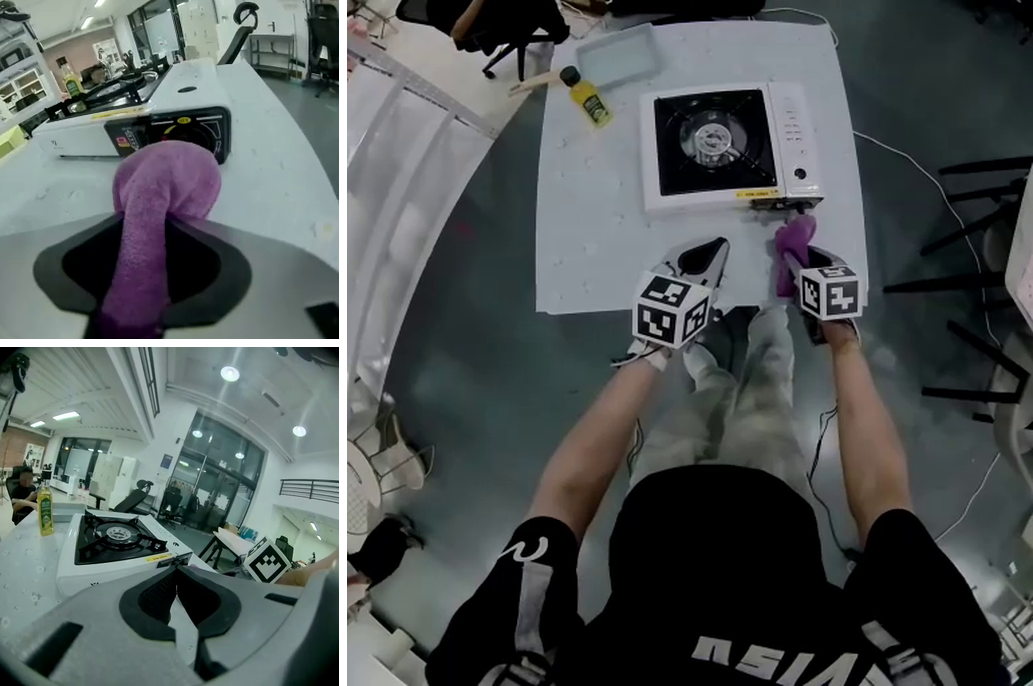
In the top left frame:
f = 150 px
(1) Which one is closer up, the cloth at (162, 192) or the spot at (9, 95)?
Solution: The cloth at (162, 192).
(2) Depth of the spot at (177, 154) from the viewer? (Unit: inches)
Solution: Approximately 4.4 inches.
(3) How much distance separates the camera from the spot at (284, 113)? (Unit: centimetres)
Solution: Approximately 21.8 centimetres.
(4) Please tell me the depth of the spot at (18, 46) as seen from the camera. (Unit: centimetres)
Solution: Approximately 66.5 centimetres.
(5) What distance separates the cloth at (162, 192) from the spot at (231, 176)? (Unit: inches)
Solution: Approximately 3.9 inches.
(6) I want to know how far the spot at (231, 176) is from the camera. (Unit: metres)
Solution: Approximately 0.166 metres.
